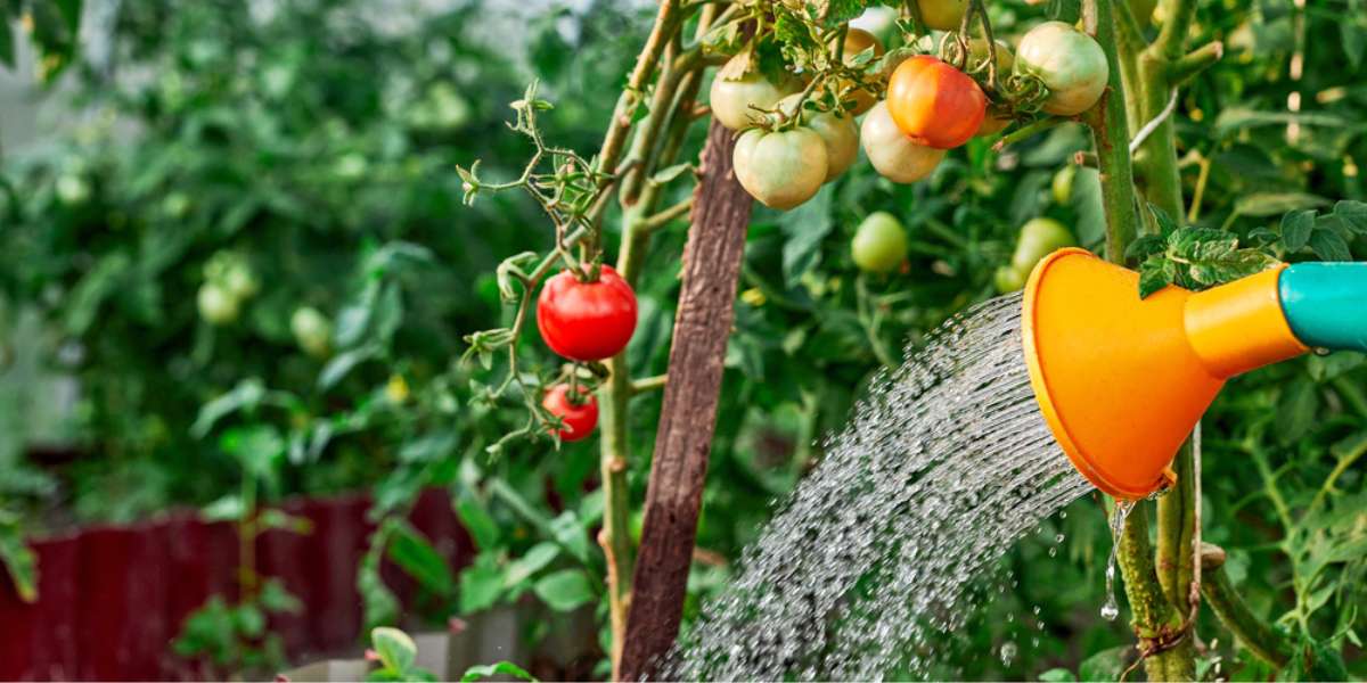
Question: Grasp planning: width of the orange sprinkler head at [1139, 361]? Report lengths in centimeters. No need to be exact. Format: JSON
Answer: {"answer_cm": 12}

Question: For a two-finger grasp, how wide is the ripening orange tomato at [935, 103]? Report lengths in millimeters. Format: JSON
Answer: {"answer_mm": 51}

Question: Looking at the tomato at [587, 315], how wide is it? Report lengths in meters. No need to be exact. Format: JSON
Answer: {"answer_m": 0.06}

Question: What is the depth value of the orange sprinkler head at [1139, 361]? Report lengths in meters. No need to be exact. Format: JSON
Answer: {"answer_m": 1.13}

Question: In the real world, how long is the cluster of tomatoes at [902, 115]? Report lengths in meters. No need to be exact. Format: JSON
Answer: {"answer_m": 0.20}

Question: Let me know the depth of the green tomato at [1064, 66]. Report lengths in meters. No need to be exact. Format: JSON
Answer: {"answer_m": 1.15}

